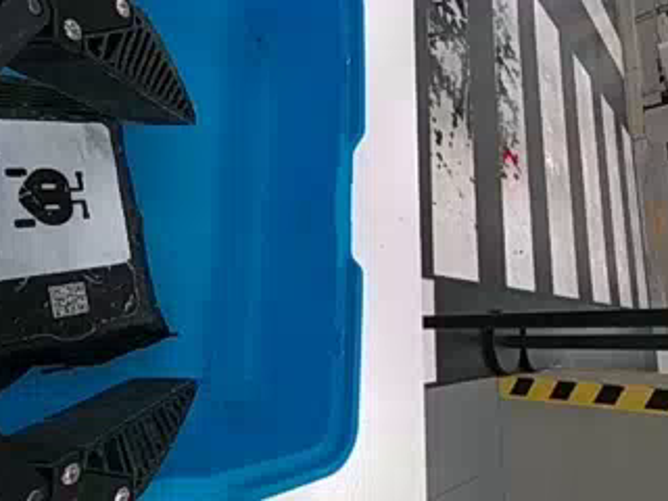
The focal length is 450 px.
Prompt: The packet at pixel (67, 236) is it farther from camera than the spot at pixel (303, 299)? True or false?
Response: False

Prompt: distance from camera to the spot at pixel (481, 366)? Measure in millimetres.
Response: 2030 mm

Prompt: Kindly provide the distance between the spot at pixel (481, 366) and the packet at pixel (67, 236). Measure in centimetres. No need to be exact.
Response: 206 cm

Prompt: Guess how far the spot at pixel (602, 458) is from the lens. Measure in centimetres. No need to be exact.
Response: 174 cm

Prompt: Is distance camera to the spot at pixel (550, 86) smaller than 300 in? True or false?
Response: True

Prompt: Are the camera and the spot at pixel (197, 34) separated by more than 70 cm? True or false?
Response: False

